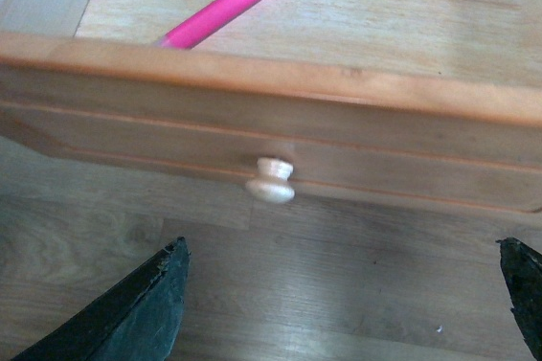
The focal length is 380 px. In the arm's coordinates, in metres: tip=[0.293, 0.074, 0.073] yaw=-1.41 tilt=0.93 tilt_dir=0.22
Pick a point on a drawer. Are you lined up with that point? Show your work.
Drawer: at (402, 169)
Going straight down, the gripper lands at: (333, 308)
Offset right in the picture ≈ 0.032 m
Offset up in the picture ≈ 0.048 m
Picture right, in the arm's axes = (cos(yaw), sin(yaw)) = (cos(-1.41), sin(-1.41)) = (0.160, -0.987)
Picture up, in the arm's axes = (-sin(yaw), cos(yaw)) = (0.987, 0.160)
Move = offset right × picture right + offset up × picture up = 0.032 × (0.160, -0.987) + 0.048 × (0.987, 0.160) = (0.052, -0.024) m
Goal = tip + move = (0.293, 0.074) + (0.052, -0.024) = (0.345, 0.050) m
Length of the move = √(0.052² + (-0.024)²) = 0.057 m
Lined up (within 0.02 m)? 0.057 ≥ 0.02, so no
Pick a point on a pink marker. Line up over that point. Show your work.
Pink marker: at (222, 7)
Going straight down, the gripper lands at: (333, 308)
Offset right in the picture ≈ -0.075 m
Offset up in the picture ≈ 0.181 m
Picture right, in the arm's axes = (cos(yaw), sin(yaw)) = (cos(-1.41), sin(-1.41)) = (0.160, -0.987)
Picture up, in the arm's axes = (-sin(yaw), cos(yaw)) = (0.987, 0.160)
Move = offset right × picture right + offset up × picture up = -0.075 × (0.160, -0.987) + 0.181 × (0.987, 0.160) = (0.167, 0.103) m
Goal = tip + move = (0.293, 0.074) + (0.167, 0.103) = (0.460, 0.177) m
Length of the move = √(0.167² + 0.103²) = 0.196 m
Lined up to begin with (within 0.02 m)? 0.196 ≥ 0.02, so no
